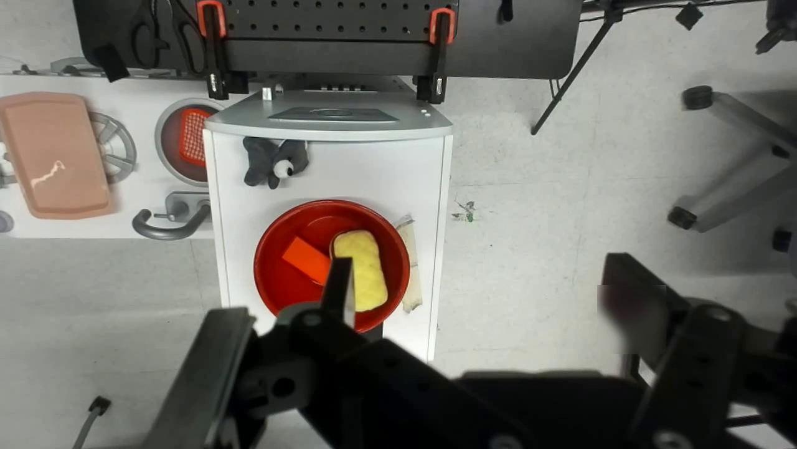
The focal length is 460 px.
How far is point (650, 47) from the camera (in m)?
1.228
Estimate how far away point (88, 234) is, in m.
0.879
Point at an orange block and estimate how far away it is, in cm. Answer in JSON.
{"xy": [302, 256], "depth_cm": 49.5}
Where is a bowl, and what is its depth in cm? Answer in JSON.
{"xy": [316, 220], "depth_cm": 50.5}
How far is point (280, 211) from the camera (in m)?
0.498
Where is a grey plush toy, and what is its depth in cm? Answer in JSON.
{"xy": [281, 161], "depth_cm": 44.2}
